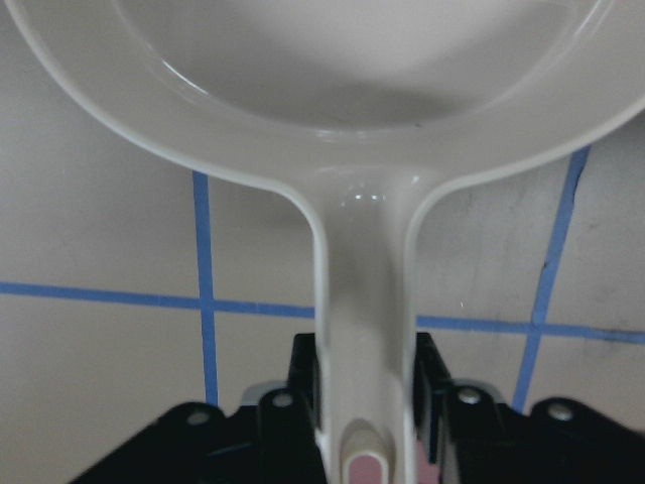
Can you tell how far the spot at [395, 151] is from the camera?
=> 16.7cm
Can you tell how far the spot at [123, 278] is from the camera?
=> 33.3cm
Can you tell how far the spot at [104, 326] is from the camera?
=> 34.9cm
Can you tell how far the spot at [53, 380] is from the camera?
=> 37.0cm
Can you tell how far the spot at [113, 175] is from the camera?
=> 30.4cm
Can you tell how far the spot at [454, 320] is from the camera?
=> 33.7cm
